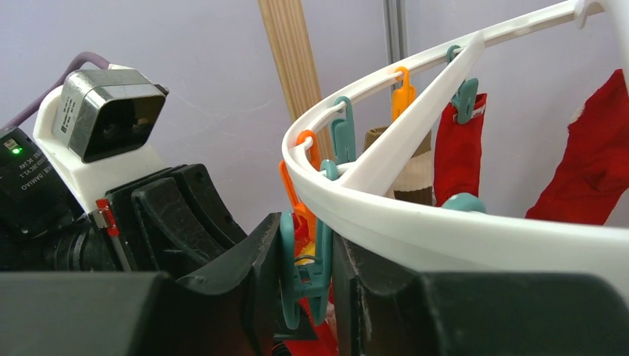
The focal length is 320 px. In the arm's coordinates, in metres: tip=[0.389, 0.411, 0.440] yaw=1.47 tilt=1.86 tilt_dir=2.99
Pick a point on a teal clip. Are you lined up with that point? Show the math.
Teal clip: pixel (304, 278)
Where the gripper would land if it went straight down: (304, 220)
Offset right in the picture ≈ -0.001 m
Offset up in the picture ≈ -0.026 m
Picture right, in the arm's axes = (cos(yaw), sin(yaw)) = (cos(1.47), sin(1.47)) = (0.101, 0.995)
Picture up, in the arm's axes = (-sin(yaw), cos(yaw)) = (-0.995, 0.101)
Move = offset right × picture right + offset up × picture up = -0.001 × (0.101, 0.995) + (-0.026) × (-0.995, 0.101) = (0.026, -0.004) m
Target = tip + move = (0.389, 0.411) + (0.026, -0.004) = (0.415, 0.407) m
Length of the move = √(0.026² + (-0.004)²) = 0.026 m
Lined up (within 0.02 m)? 0.026 ≥ 0.02, so no
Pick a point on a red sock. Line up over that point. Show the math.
Red sock: pixel (457, 146)
Where the gripper would land if it went straight down: (304, 220)
Offset right in the picture ≈ 0.100 m
Offset up in the picture ≈ 0.078 m
Picture right, in the arm's axes = (cos(yaw), sin(yaw)) = (cos(1.47), sin(1.47)) = (0.101, 0.995)
Picture up, in the arm's axes = (-sin(yaw), cos(yaw)) = (-0.995, 0.101)
Move = offset right × picture right + offset up × picture up = 0.100 × (0.101, 0.995) + 0.078 × (-0.995, 0.101) = (-0.068, 0.107) m
Target = tip + move = (0.389, 0.411) + (-0.068, 0.107) = (0.321, 0.518) m
Length of the move = √((-0.068)² + 0.107²) = 0.127 m
Lined up before the move (within 0.02 m)? 0.127 ≥ 0.02, so no
